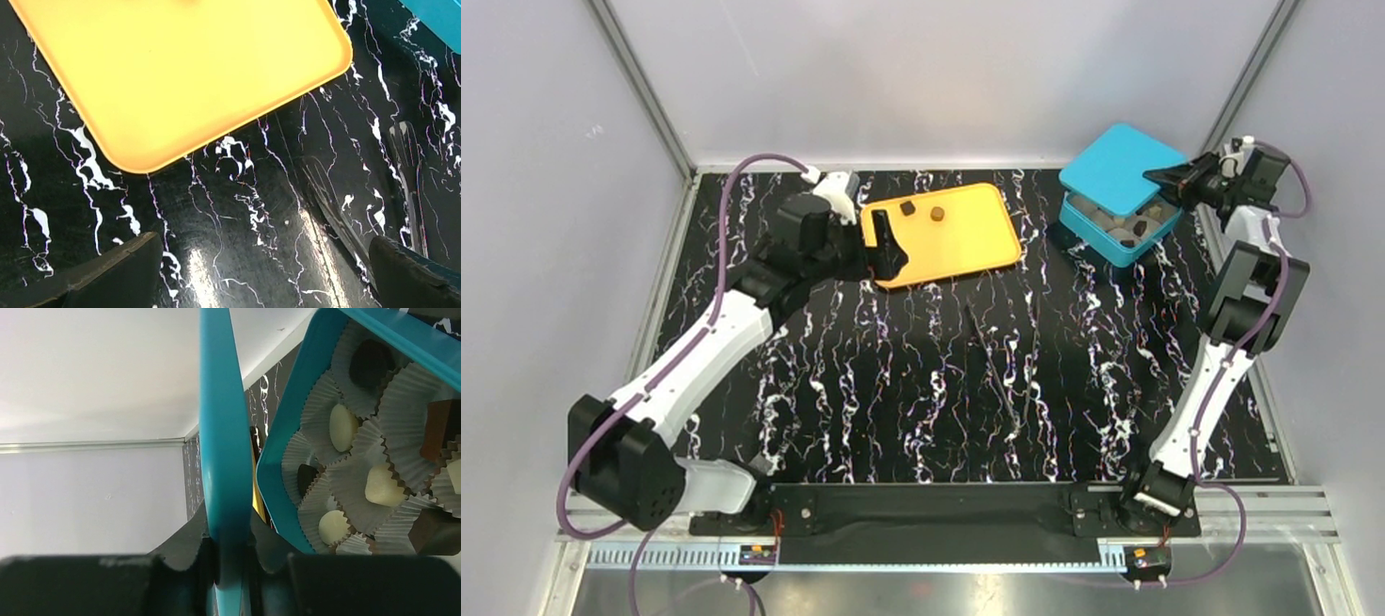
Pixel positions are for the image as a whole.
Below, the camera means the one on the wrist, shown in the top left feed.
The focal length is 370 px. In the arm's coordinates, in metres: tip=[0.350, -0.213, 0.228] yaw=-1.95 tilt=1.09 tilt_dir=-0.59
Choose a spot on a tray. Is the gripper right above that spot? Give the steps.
Tray: at (184, 65)
Spot straight below the gripper: (182, 258)
Offset right in the image ≈ -0.008 m
Offset up in the image ≈ 0.191 m
Image right, in the arm's axes = (cos(yaw), sin(yaw)) = (cos(-1.95), sin(-1.95)) = (-0.370, -0.929)
Image up, in the arm's axes = (-sin(yaw), cos(yaw)) = (0.929, -0.370)
Move = offset right × image right + offset up × image up = -0.008 × (-0.370, -0.929) + 0.191 × (0.929, -0.370) = (0.180, -0.063) m
New position = tip + move = (0.350, -0.213) + (0.180, -0.063) = (0.530, -0.276) m
Length of the move = √(0.180² + (-0.063)²) = 0.191 m
Lined up (within 0.02 m)? 0.191 ≥ 0.02, so no
